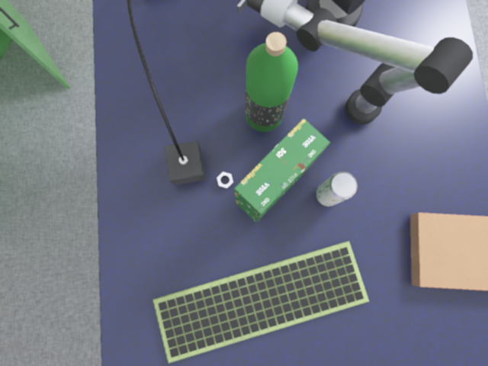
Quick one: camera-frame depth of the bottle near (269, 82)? 62.3 centimetres.
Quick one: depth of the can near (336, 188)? 70.8 centimetres.
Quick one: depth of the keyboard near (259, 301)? 78.9 centimetres.
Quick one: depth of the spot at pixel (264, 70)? 60.9 centimetres.
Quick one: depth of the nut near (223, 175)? 83.0 centimetres.
